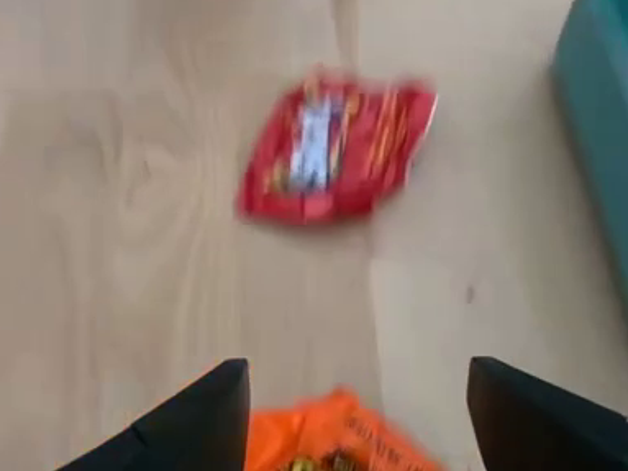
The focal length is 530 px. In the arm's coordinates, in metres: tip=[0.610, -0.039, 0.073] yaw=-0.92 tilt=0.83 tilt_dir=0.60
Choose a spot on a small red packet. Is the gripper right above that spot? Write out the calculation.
Small red packet: pixel (345, 130)
Where the gripper would land: (335, 432)
Offset right in the picture ≈ 0.006 m
Offset up in the picture ≈ 0.111 m
Picture right, in the arm's axes = (cos(yaw), sin(yaw)) = (cos(-0.92), sin(-0.92)) = (0.606, -0.796)
Picture up, in the arm's axes = (-sin(yaw), cos(yaw)) = (0.796, 0.606)
Move = offset right · picture right + offset up · picture up = 0.006 · (0.606, -0.796) + 0.111 · (0.796, 0.606) = (0.092, 0.062) m
Goal = tip + move = (0.610, -0.039) + (0.092, 0.062) = (0.702, 0.023) m
Length of the move = √(0.092² + 0.062²) = 0.111 m
Lined up (within 0.02 m)? 0.111 ≥ 0.02, so no
